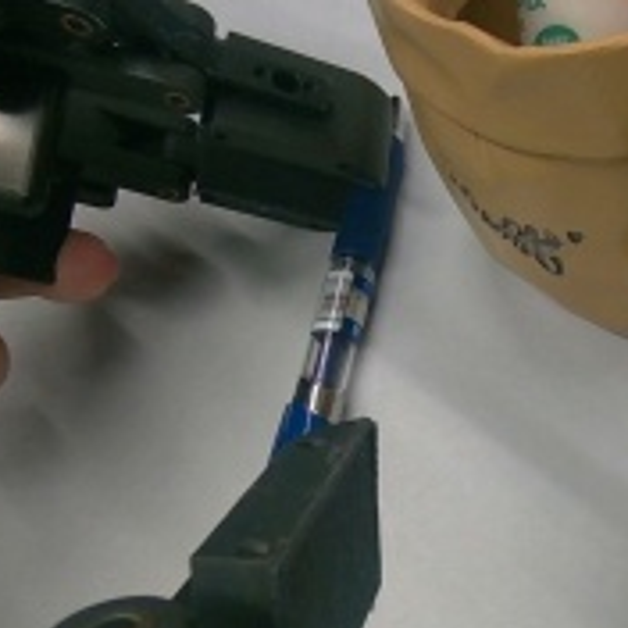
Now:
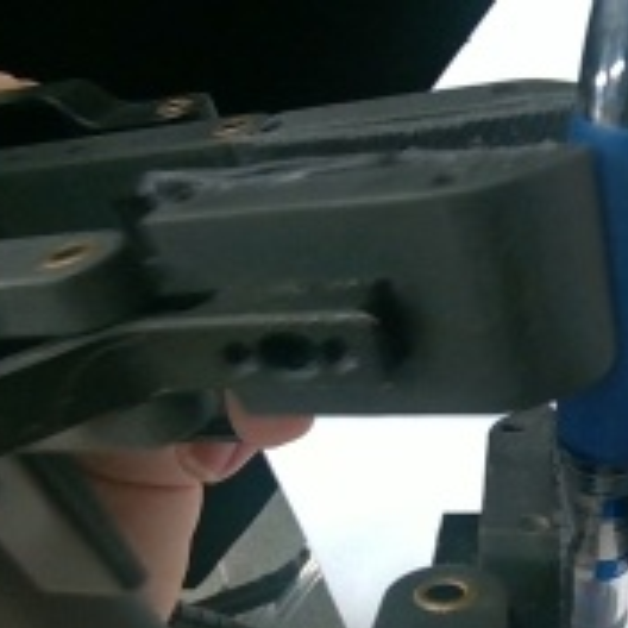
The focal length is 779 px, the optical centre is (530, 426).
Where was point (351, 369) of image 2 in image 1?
moved
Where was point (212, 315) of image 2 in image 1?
moved
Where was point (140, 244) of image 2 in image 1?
moved
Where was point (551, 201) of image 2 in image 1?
moved
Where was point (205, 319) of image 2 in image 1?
moved
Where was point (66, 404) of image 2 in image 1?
moved
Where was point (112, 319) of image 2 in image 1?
moved
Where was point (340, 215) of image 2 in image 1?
moved
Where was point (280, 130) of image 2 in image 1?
moved
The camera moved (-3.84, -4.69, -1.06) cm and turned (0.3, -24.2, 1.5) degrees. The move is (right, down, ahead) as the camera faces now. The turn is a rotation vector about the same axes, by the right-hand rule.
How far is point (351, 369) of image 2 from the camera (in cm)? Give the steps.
In image 1: it moved, so can't triangulate
Depth by eye ~ 6.0 cm
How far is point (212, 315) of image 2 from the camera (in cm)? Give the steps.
In image 1: it moved, so can't triangulate
Depth by eye ~ 5.9 cm
